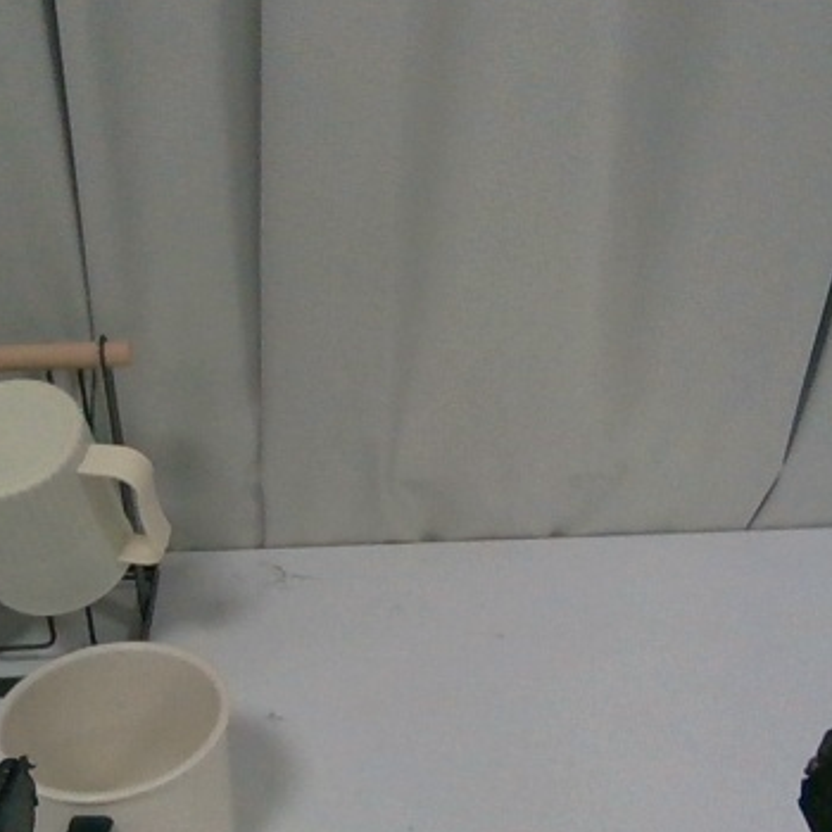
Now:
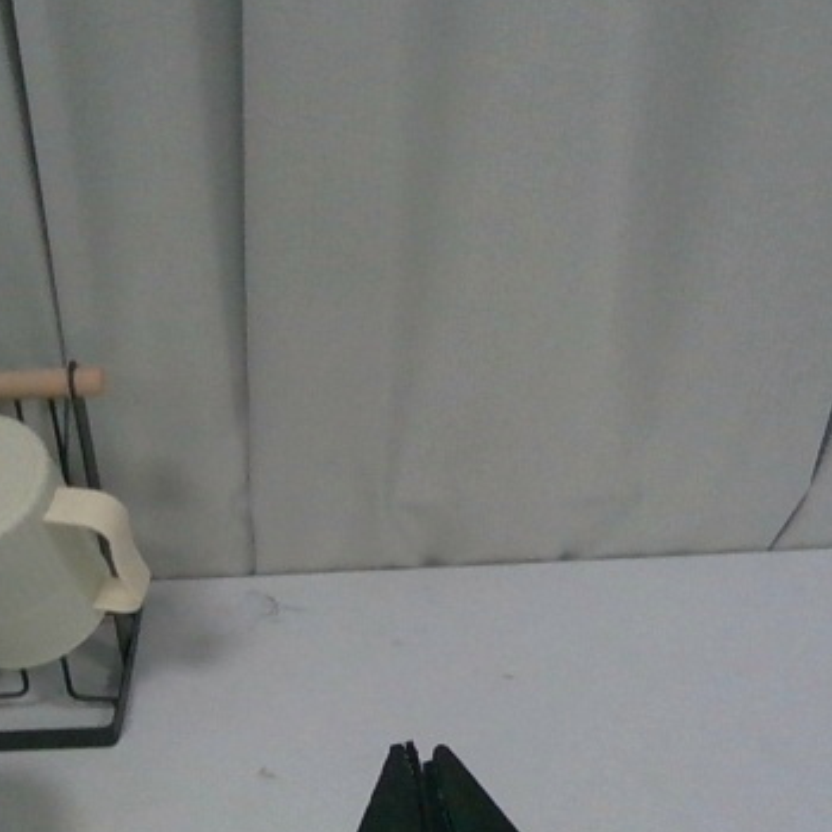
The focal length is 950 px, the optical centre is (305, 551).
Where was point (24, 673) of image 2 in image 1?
[52, 625]
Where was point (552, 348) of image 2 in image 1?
[542, 333]
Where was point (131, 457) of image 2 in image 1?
[152, 431]
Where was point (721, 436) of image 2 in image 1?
[699, 418]
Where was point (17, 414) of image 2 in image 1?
[51, 382]
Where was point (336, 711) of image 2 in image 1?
[339, 665]
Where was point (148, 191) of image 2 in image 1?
[174, 182]
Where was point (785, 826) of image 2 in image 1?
[751, 765]
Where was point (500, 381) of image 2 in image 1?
[494, 363]
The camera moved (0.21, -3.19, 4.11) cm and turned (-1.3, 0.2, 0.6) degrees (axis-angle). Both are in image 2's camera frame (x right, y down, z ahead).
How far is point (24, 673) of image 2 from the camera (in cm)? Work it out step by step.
Match in image 1: (52, 625)
Lens distortion: small
With the camera's turn undone = (52, 625) rotated by (1.3, -0.2, -0.6) degrees = (50, 606)
Parallax in y = 606 - 673 = -67 px
Pixels from centre = 606 - 551 = 55 px
Depth = (focal length * move down - pixels from centre * move ahead) / parallax = (950 * (-3.19) - 55 * 4.11) / (-67) = (-3030.5 - 226.05) / (-67) = -3256.55 / (-67) = 48.6 cm
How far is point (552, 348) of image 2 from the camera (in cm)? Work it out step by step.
Match in image 1: (542, 333)
Lens distortion: small
With the camera's turn undone = (542, 333) rotated by (1.3, -0.2, -0.6) degrees = (537, 308)
Parallax in y = 308 - 348 = -40 px
Pixels from centre = 308 - 551 = -243 px
Depth = (focal length * move down - pixels from centre * move ahead) / parallax = (950 * (-3.19) - (-243) * 4.11) / (-40) = (-3030.5 - (-998.73)) / (-40) = -2031.77 / (-40) = 50.8 cm
